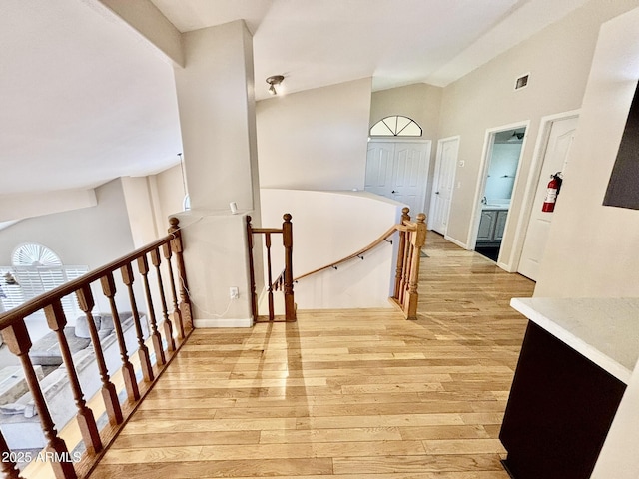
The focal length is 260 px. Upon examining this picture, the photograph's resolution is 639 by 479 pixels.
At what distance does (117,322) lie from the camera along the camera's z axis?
4.80 ft

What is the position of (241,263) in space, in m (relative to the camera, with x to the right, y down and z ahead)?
(-0.64, 0.20, 2.13)

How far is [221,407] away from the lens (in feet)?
5.03

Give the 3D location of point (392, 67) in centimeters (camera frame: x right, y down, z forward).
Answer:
(118, -277, 420)

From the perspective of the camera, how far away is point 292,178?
493 centimetres

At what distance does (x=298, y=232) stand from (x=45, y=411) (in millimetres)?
3974

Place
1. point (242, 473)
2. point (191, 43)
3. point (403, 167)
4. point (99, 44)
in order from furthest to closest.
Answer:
point (403, 167) > point (191, 43) > point (99, 44) > point (242, 473)

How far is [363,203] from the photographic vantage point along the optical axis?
393 cm

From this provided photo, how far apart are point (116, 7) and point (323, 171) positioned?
3731 millimetres

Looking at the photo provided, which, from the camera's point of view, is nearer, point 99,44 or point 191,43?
point 99,44

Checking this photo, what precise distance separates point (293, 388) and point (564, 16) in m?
4.60

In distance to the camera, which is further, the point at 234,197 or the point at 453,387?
the point at 234,197

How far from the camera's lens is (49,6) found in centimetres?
115

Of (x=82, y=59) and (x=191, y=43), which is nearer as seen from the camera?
(x=82, y=59)

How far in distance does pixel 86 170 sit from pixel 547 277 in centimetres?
542

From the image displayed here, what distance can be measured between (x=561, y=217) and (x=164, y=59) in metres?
3.43

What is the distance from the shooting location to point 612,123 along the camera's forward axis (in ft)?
6.08

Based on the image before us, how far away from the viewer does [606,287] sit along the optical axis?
1917 mm

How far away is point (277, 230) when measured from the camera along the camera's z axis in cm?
223

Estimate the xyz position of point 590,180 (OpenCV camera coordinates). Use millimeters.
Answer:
(2090, -458, 2014)

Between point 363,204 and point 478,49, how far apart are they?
9.05 ft

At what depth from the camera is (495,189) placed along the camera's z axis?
536cm

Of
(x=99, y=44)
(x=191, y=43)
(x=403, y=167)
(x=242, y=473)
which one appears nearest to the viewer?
(x=242, y=473)
